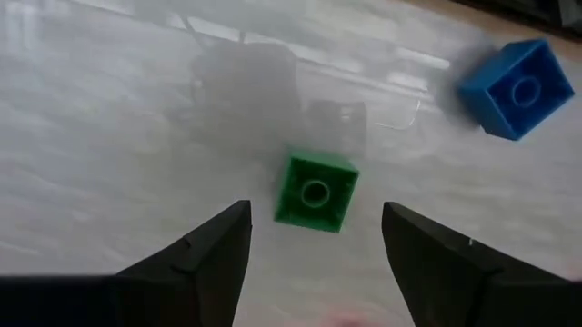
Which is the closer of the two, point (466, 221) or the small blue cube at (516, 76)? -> The small blue cube at (516, 76)
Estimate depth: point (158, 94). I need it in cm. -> 14.1 centimetres
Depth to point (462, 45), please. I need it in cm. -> 14.5 centimetres
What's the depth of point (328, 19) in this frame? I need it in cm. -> 13.7 centimetres
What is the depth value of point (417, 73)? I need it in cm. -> 14.8 centimetres
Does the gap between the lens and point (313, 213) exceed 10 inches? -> No
